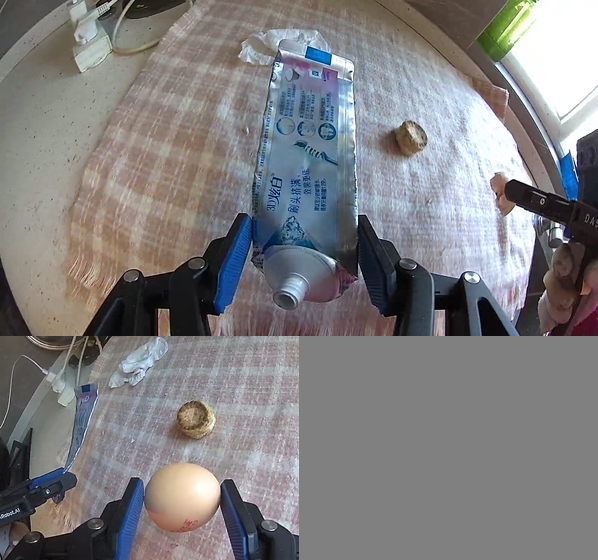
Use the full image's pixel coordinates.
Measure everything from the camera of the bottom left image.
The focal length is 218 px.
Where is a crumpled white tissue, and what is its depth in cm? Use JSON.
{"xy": [141, 361], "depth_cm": 33.6}
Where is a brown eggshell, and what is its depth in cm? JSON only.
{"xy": [183, 496], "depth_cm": 10.2}
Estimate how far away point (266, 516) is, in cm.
14.7
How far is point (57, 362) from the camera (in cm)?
64.5
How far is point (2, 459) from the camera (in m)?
0.491
